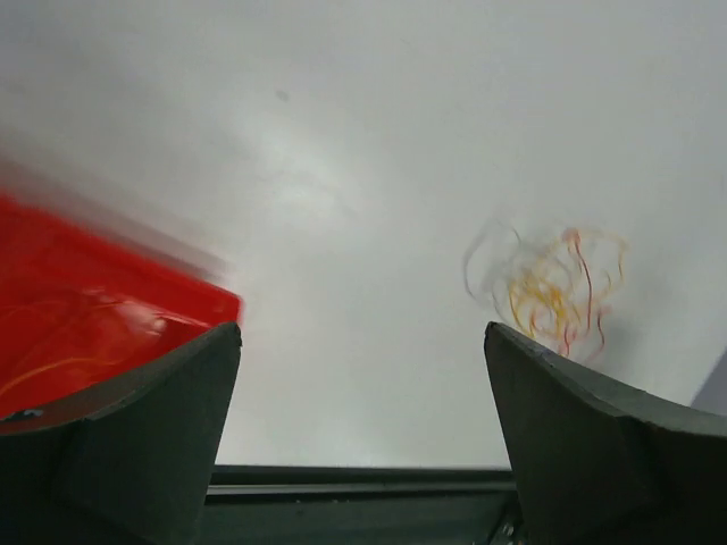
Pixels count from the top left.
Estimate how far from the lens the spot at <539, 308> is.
Around 45.1 cm.
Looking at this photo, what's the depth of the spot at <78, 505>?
Around 6.6 cm.
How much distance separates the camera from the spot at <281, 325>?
Around 32.2 cm.
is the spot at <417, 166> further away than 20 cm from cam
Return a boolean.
True
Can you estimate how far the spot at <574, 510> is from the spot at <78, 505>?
Around 8.6 cm.
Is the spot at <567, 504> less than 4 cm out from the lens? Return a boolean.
False
